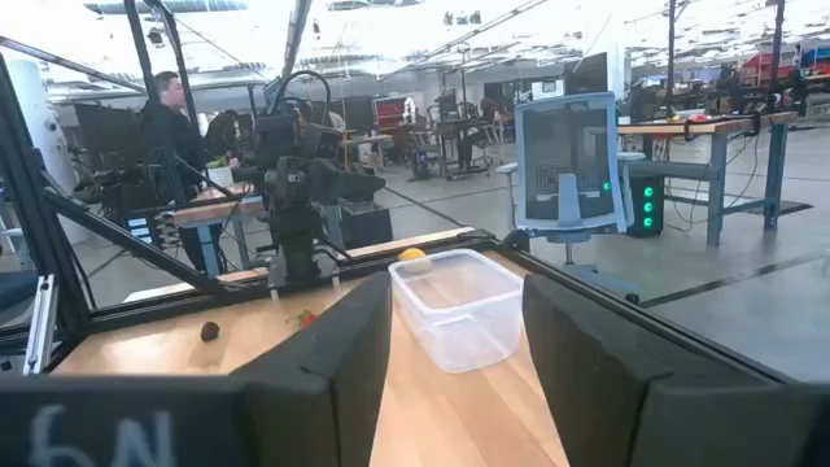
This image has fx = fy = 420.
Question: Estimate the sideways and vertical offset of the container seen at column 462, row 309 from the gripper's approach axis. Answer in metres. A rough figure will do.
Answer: Go 0.04 metres right and 0.17 metres down.

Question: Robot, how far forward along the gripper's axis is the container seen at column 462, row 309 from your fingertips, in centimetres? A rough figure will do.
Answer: About 28 centimetres, forward only.

